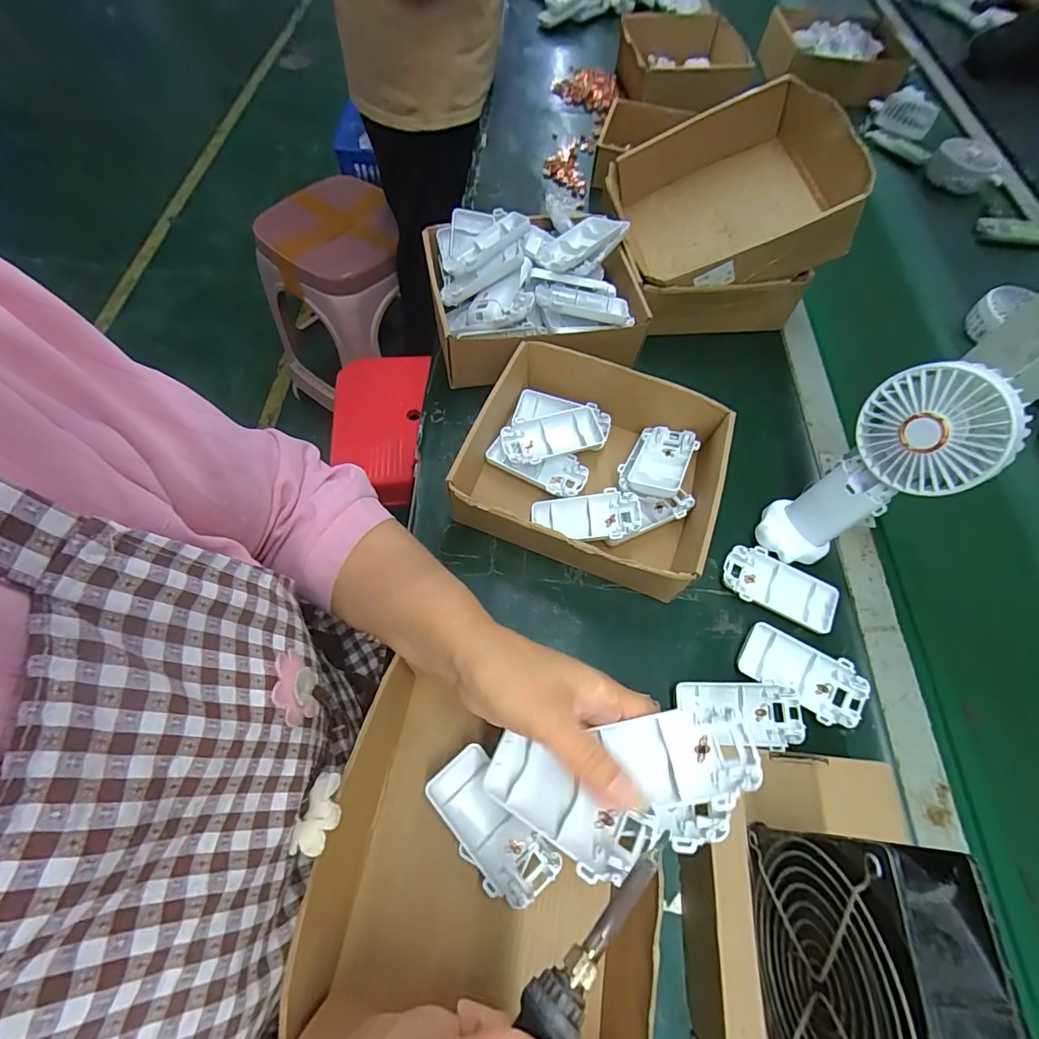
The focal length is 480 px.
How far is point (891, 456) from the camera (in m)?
0.328
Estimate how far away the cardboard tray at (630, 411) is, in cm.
43.5
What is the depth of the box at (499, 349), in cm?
50.8
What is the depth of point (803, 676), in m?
0.377
